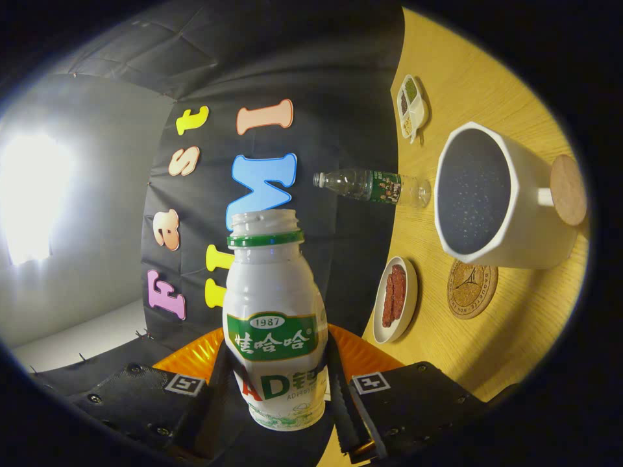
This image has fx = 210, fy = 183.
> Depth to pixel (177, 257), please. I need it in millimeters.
918
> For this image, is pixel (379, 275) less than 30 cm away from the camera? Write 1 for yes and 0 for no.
0
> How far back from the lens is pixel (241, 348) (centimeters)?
8.5
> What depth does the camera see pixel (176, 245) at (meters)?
0.920
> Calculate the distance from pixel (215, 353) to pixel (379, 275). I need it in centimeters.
69.7
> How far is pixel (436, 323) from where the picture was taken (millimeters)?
197
